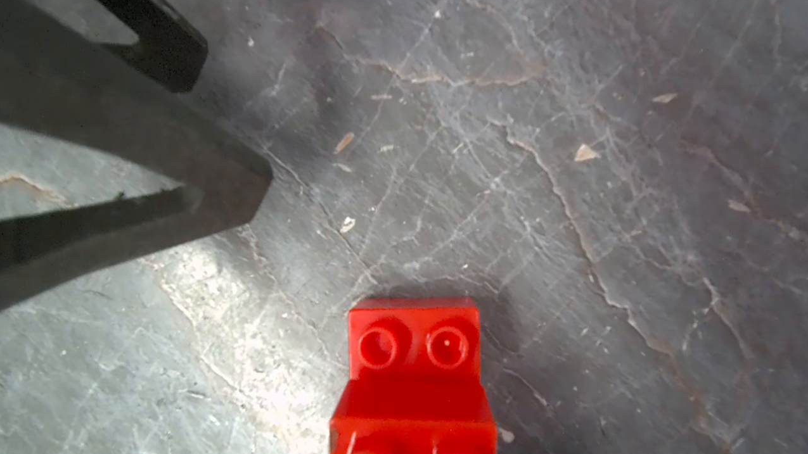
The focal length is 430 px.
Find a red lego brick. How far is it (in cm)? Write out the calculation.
Pixel: (412, 424)
Endpoints: (330, 447), (495, 447)
Size in pixels = 495 − 330 = 165 px
True size ≈ 3.3 cm
Distance from the camera = focal length × true size ÷ size in pixels = 430 × 3.3 ÷ 165 = 8.6 cm
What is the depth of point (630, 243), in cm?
11.6
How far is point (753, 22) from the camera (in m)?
0.112
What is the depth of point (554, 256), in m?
0.117
